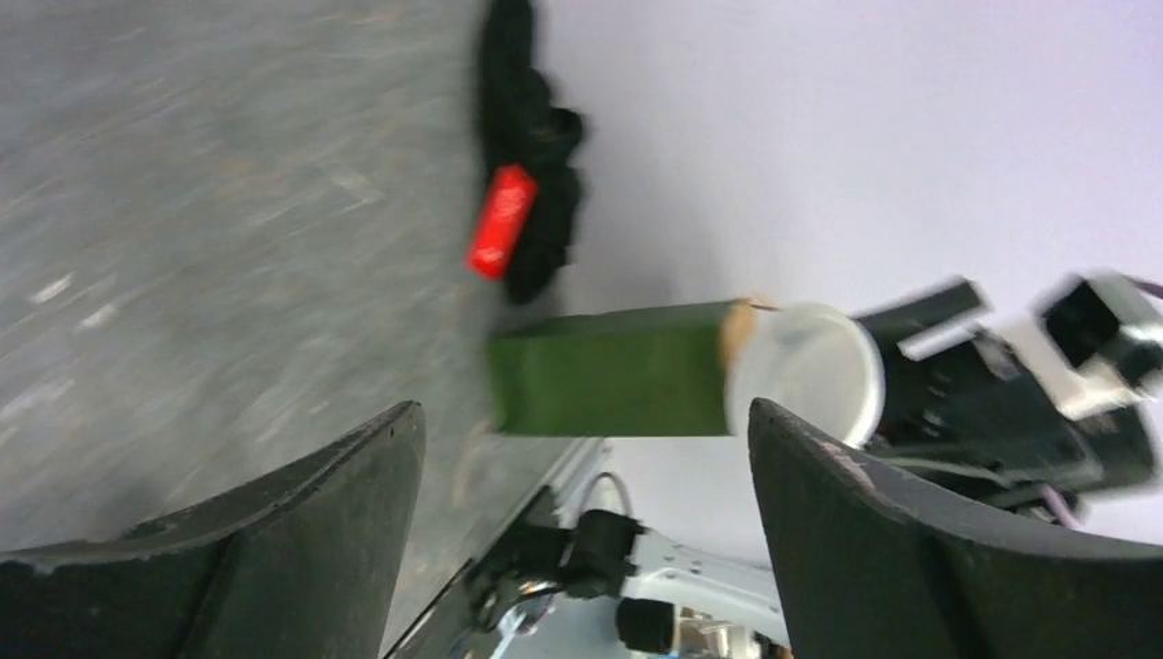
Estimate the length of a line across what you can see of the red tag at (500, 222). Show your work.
Physical span ≈ 12.9 cm
Endpoints: (481, 273), (521, 168)
Span in pixels = √((521 − 481)² + (273 − 168)²) = 112 px
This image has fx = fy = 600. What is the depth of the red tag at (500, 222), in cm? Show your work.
Depth = focal length × physical span / span in pixels = 600 × 12.9 / 112 = 69.1 cm
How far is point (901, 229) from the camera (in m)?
0.734
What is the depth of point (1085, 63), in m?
0.622
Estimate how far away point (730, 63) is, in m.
0.740
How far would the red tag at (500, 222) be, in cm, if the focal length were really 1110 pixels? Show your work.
Depth = focal length × physical span / span in pixels = 1110 × 12.9 / 112 = 127.8 cm
